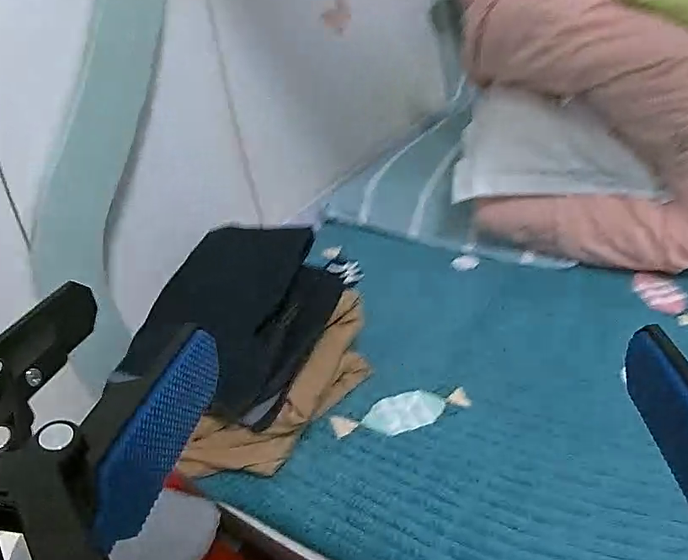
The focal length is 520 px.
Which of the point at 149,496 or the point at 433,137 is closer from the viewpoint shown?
the point at 149,496

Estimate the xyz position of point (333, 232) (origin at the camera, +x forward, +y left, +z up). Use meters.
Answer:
(0.994, 0.021, 0.091)

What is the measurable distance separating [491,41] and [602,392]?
22.19 inches

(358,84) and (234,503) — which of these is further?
(358,84)

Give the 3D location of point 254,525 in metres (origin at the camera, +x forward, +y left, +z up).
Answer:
(0.563, 0.112, -0.294)

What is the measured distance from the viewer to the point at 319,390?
0.599 metres

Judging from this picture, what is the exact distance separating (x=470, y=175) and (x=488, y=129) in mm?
88

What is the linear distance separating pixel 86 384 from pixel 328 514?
0.381 m

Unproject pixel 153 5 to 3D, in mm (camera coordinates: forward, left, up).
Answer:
(601, 273, 355)

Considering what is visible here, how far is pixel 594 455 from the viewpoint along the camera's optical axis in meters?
0.501

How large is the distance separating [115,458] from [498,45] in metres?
0.826

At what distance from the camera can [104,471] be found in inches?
3.02

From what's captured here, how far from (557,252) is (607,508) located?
44.1 centimetres

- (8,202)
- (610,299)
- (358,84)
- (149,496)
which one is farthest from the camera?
(358,84)

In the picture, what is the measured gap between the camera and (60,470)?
7.3 centimetres

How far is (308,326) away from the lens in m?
0.611

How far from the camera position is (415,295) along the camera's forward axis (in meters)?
0.813

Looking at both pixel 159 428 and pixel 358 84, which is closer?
pixel 159 428

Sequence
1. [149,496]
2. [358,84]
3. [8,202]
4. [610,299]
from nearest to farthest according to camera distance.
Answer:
[149,496]
[8,202]
[610,299]
[358,84]

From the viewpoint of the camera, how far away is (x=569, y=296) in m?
0.722

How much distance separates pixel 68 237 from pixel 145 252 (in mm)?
151

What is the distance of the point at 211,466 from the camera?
59.0 centimetres

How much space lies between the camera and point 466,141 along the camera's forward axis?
2.734ft
